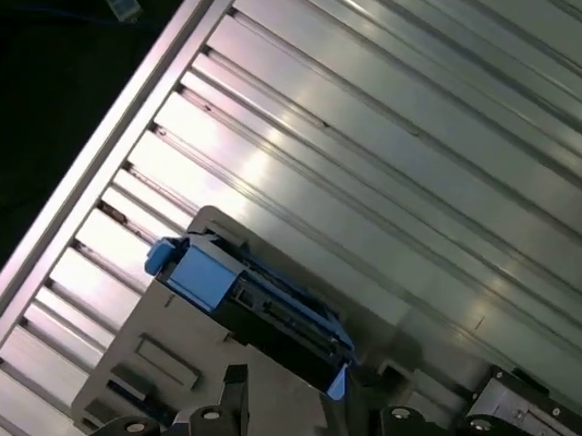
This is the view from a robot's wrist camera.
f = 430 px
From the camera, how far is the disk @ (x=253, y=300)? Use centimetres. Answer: It's about 20.7 centimetres away.
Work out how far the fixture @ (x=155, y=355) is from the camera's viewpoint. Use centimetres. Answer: Depth: 34.2 centimetres.
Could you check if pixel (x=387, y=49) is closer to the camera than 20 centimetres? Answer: no
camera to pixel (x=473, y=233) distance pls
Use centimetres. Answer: 36.8 centimetres, roughly.
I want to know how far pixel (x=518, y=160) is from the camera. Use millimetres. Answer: Pixel (x=518, y=160) sits about 371 millimetres away.
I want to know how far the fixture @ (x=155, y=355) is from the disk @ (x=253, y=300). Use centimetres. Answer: 17.7 centimetres
